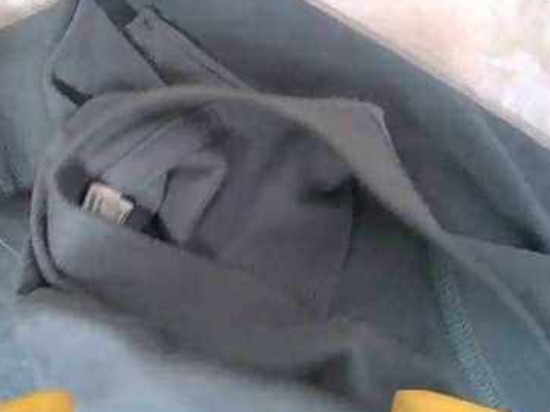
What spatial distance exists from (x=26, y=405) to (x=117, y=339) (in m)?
0.067

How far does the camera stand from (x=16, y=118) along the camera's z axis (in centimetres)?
18.7

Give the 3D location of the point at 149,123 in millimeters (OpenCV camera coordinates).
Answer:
(-39, -25, 182)

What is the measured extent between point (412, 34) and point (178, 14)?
9.0cm

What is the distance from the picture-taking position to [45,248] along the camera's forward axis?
0.159m

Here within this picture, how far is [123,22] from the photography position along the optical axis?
203 millimetres

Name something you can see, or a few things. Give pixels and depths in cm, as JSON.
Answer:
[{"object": "small white label", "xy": [103, 202], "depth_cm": 17.7}, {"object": "crumpled cloth", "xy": [276, 202], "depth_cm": 21.1}]

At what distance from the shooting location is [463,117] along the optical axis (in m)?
0.226

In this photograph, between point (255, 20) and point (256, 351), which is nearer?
point (256, 351)

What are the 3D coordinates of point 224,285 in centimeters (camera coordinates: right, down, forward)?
(-1.5, 2.3, 17.6)

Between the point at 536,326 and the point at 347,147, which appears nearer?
the point at 347,147

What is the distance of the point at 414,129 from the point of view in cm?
22.7

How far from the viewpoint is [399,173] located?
0.208 meters

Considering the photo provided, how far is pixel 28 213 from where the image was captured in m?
0.188

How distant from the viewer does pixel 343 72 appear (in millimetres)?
221

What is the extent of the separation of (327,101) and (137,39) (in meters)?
0.067

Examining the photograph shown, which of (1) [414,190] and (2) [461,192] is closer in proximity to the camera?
(1) [414,190]

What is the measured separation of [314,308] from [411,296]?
3.6 cm
